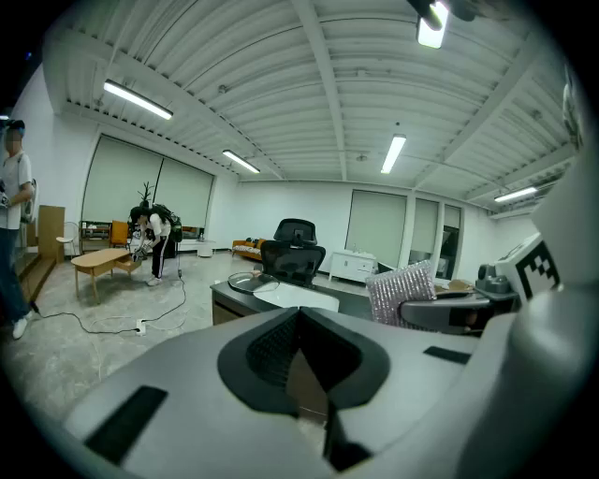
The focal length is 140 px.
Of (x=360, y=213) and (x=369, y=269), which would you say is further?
(x=360, y=213)

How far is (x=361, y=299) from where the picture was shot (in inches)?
30.42

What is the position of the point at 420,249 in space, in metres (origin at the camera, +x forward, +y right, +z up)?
(3.220, 3.396, -0.295)

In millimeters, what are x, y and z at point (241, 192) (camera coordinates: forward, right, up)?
(4829, -2075, 1706)

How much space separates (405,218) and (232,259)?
5.058 metres

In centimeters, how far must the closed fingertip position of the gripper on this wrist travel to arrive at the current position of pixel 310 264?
78.9

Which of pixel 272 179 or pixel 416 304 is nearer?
pixel 416 304

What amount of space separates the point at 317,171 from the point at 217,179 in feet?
10.537

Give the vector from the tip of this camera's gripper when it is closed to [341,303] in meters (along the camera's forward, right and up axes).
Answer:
(0.598, 0.221, -0.298)

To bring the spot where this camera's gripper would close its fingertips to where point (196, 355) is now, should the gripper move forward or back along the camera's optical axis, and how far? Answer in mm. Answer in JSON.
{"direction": "back", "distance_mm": 67}

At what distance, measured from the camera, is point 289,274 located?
3.843 ft

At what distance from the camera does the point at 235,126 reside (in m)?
2.127

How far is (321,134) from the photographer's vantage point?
2176 mm

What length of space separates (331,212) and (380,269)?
6.574 ft

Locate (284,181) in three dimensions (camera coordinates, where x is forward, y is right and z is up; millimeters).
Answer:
(4384, -445, 1846)

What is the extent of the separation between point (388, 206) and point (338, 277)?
7.933ft

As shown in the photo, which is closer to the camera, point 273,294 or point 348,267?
point 273,294

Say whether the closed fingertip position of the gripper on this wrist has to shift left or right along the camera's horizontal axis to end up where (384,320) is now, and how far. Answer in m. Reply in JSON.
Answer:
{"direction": "right", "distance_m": 0.101}

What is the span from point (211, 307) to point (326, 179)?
3963 millimetres

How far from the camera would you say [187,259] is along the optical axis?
2998mm

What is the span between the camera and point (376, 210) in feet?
11.824

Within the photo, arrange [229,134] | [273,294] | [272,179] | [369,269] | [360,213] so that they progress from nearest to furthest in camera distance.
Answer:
[273,294], [229,134], [369,269], [360,213], [272,179]

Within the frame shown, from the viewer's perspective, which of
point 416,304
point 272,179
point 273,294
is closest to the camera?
point 416,304

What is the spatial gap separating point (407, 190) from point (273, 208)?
159.11 inches

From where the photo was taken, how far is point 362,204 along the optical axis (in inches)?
146.36

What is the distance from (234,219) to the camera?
488.8 cm

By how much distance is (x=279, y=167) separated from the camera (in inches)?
153.88
